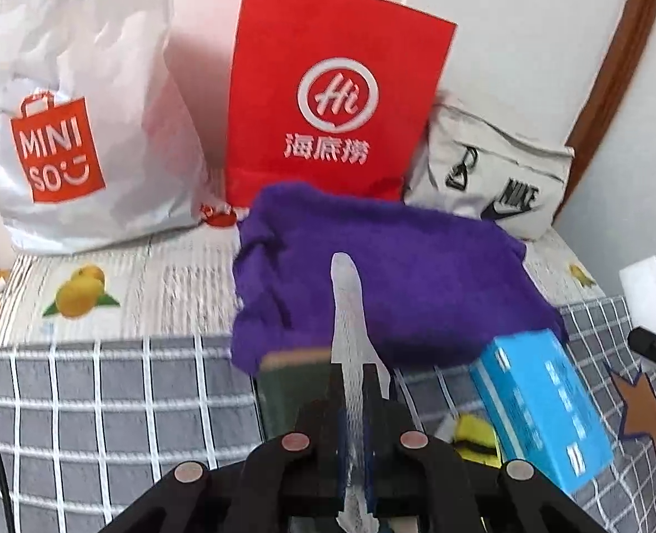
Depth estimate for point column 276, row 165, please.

It's roughly 0.383 meters from the lens.

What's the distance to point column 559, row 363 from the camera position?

Approximately 0.255 meters.

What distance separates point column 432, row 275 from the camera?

It's 0.392 meters away.

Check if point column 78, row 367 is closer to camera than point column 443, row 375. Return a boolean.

True

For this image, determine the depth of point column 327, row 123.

0.353 meters.

